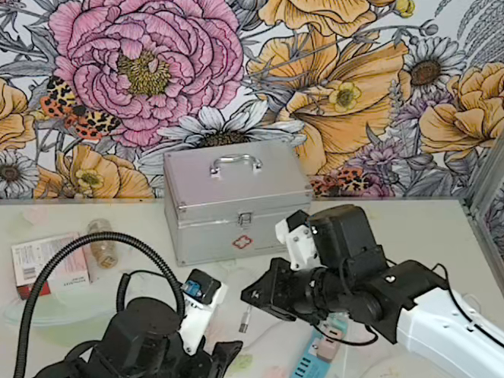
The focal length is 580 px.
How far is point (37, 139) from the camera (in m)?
1.153
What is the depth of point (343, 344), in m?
0.692
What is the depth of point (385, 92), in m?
1.070
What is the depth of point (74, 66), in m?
1.027
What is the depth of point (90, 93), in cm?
107.3
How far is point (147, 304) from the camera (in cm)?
59.3
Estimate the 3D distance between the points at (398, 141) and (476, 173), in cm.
20.7
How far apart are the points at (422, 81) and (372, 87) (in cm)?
8.7
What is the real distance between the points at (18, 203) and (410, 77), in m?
0.838
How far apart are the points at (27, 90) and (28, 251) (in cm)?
29.9
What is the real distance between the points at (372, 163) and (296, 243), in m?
0.521
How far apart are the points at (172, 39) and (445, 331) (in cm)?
68.3
